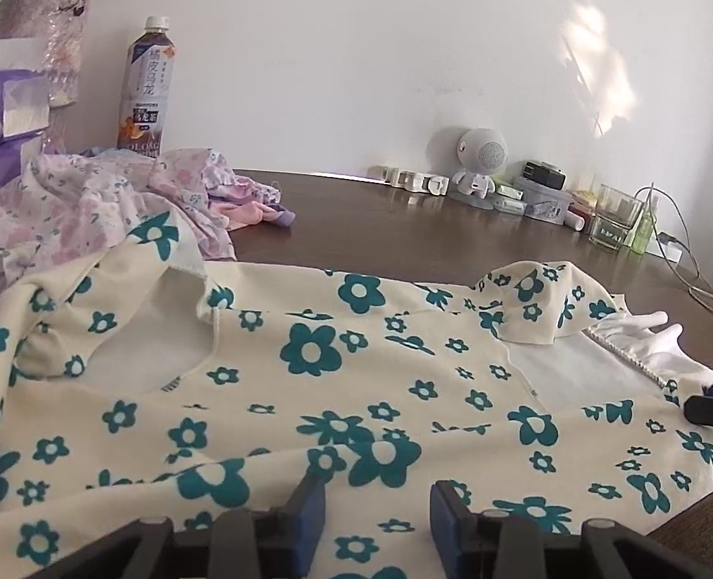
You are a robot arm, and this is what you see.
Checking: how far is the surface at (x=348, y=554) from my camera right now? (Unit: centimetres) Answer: 13.3
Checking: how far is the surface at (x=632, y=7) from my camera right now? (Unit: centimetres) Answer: 76.8
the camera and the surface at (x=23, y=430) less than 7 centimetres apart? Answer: No.
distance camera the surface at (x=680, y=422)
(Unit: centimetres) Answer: 24.5
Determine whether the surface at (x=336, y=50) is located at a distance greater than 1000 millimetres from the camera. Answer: No.
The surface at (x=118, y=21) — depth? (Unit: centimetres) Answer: 51.8
